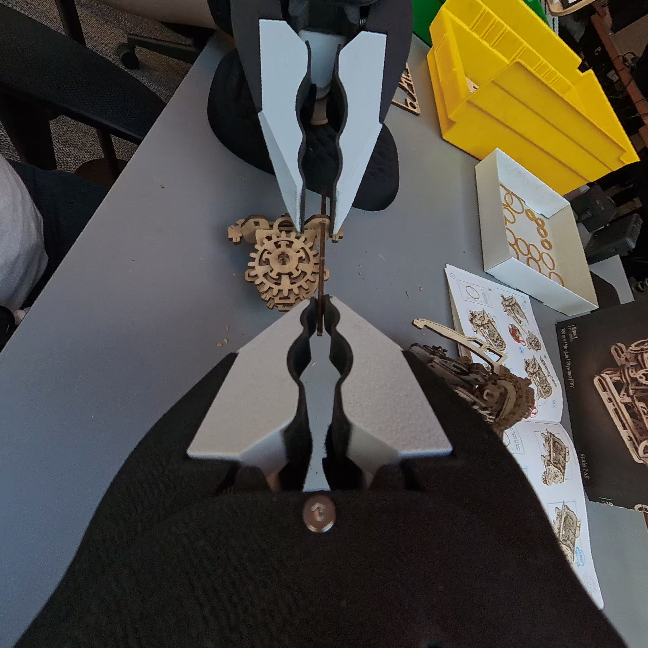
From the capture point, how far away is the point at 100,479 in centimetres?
12.9

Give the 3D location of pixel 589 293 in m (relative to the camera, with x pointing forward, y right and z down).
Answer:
(0.360, 0.351, -0.040)

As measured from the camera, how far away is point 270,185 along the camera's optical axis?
0.227 m

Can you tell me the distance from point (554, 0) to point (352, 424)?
1244 millimetres

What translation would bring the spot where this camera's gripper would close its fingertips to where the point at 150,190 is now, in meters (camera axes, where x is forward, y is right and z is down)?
(0.028, -0.115, -0.076)

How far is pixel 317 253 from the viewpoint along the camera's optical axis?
0.540 feet

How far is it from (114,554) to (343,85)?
20.1 cm

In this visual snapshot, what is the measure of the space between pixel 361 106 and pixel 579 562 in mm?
401

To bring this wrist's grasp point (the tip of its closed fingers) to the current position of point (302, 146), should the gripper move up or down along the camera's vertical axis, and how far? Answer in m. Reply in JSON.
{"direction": "up", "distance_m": 0.087}

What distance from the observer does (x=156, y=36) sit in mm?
1116

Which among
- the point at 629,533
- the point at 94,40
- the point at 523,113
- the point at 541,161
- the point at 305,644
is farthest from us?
the point at 94,40

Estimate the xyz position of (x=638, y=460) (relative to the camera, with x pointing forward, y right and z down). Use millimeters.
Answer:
(245, 283, 124)

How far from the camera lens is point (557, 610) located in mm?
40

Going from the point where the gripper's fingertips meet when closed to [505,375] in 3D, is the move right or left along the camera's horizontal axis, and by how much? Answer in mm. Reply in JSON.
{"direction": "right", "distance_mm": 128}

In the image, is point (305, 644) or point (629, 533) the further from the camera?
point (629, 533)

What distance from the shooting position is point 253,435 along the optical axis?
2.68 inches

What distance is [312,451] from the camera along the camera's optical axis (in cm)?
17.4

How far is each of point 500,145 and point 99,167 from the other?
3.517ft

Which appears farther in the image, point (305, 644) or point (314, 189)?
point (314, 189)

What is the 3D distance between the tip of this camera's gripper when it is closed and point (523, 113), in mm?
397

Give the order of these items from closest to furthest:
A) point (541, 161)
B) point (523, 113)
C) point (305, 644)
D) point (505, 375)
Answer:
point (305, 644)
point (505, 375)
point (523, 113)
point (541, 161)

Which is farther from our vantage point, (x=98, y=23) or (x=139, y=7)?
(x=98, y=23)

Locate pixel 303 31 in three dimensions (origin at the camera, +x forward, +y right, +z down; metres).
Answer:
(0.153, -0.012, -0.165)

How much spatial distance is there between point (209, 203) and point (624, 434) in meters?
0.421

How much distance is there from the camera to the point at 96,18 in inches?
40.25

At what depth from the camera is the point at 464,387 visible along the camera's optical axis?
0.682 ft
